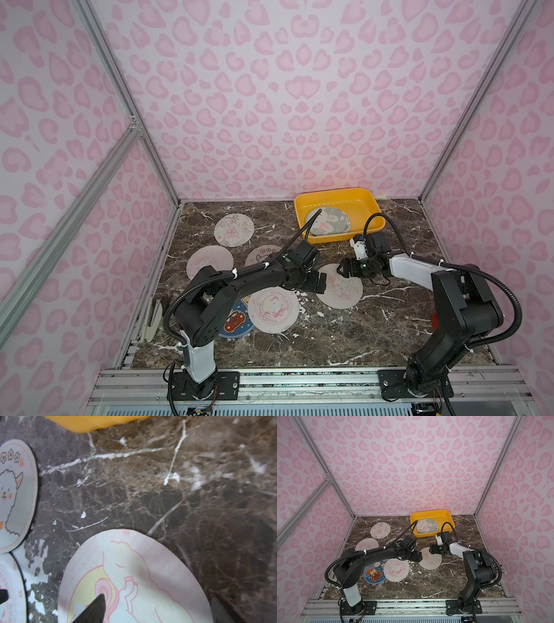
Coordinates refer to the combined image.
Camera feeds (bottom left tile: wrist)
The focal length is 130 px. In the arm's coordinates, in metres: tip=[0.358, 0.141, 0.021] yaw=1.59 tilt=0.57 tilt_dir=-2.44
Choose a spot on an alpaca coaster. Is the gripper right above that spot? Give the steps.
Alpaca coaster: pixel (9, 495)
Going straight down, the gripper lands at: (170, 577)
Gap right in the picture ≈ -0.275 m
Gap up in the picture ≈ 0.072 m
Picture right, in the arm's axes = (cos(yaw), sin(yaw)) = (cos(1.59), sin(1.59)) = (-0.019, 1.000)
Picture up, in the arm's axes = (-sin(yaw), cos(yaw)) = (-1.000, -0.019)
Move = gap right · picture right + gap up · picture up = -0.275 · (-0.019, 1.000) + 0.072 · (-1.000, -0.019) = (-0.067, -0.276) m
Goal = tip + move = (0.358, 0.141) + (-0.067, -0.276) = (0.291, -0.135) m
Distance to move = √((-0.067)² + (-0.276)²) = 0.284 m
Lined up (within 0.02 m)? 0.284 ≥ 0.02, so no
